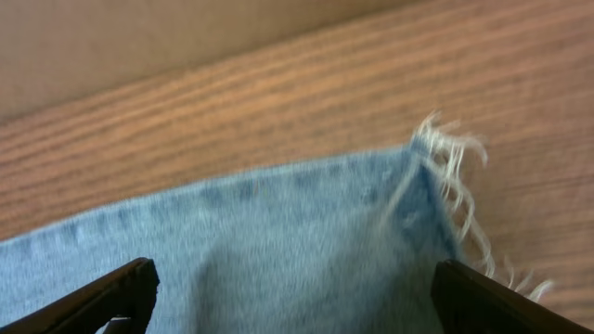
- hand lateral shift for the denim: 4 millimeters to the left
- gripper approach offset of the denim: 26 millimeters
